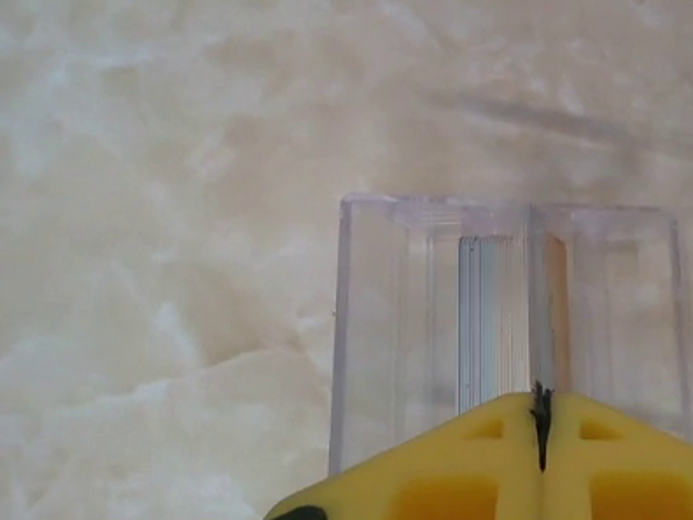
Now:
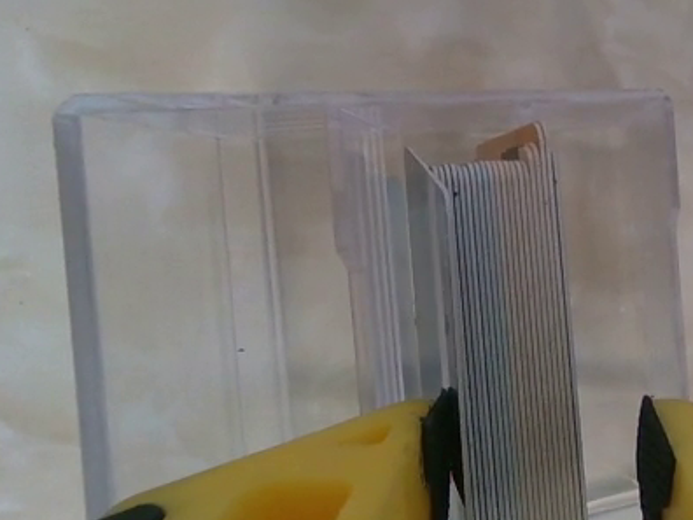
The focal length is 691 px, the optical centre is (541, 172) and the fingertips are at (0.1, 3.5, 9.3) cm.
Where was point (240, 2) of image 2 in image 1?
[473, 159]
